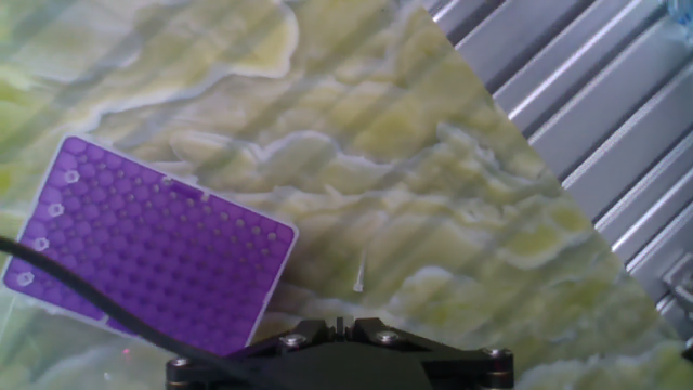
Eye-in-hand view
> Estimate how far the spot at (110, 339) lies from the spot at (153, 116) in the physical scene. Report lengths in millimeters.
133
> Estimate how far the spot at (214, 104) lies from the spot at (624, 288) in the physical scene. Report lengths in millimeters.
300
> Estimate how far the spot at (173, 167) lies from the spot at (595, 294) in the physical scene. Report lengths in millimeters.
289
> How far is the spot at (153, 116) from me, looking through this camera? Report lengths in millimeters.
282
